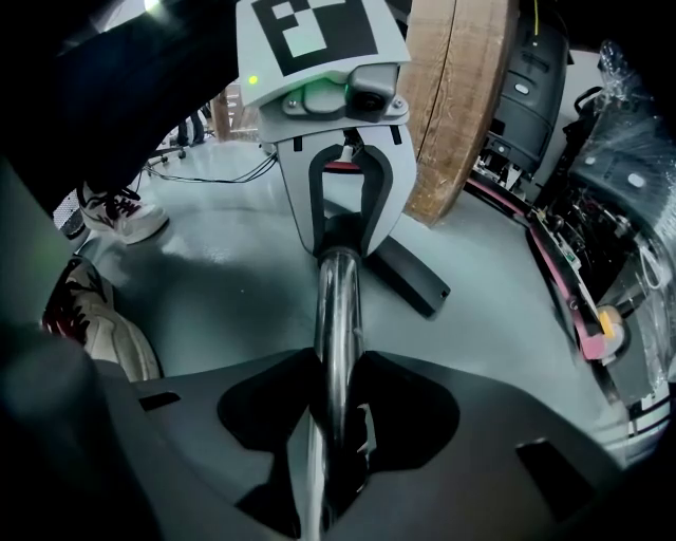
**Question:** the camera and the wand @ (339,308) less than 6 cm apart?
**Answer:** No.

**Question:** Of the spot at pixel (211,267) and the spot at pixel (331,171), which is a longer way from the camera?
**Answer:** The spot at pixel (331,171) is the farther one.

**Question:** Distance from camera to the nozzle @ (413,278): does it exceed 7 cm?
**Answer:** Yes.

